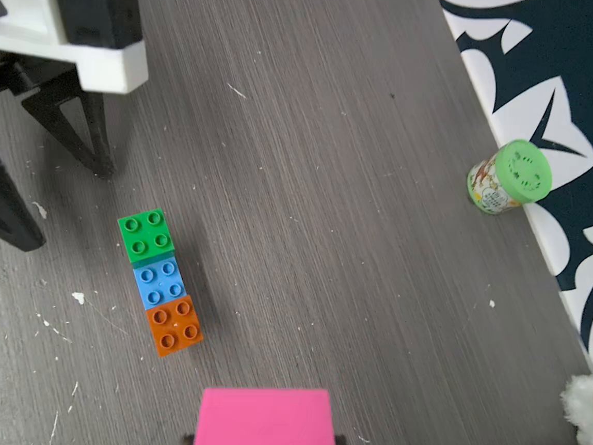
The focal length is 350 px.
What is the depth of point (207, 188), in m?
0.331
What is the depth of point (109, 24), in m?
0.168
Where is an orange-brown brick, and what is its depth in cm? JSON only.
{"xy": [174, 322], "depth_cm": 23.8}
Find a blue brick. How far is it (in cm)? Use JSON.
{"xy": [157, 277], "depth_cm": 25.9}
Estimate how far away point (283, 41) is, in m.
0.400
